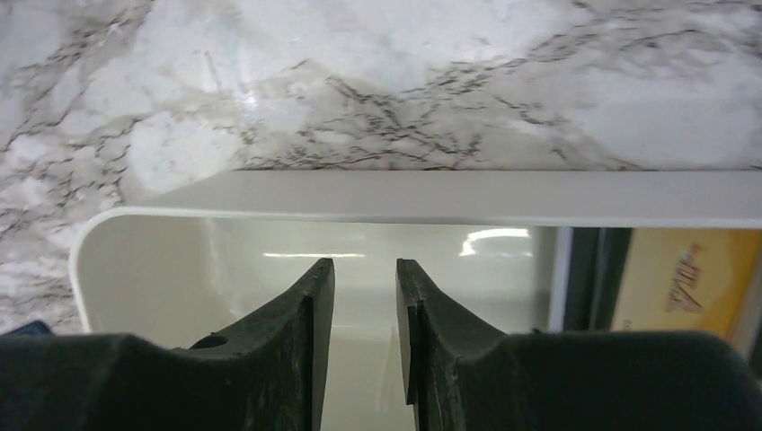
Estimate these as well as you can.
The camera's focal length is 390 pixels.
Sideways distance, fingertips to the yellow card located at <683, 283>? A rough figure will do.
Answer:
Should be 14 cm to the right.
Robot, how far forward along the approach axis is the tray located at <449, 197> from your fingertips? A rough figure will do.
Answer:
2 cm ahead.
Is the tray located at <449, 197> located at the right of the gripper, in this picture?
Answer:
Yep.
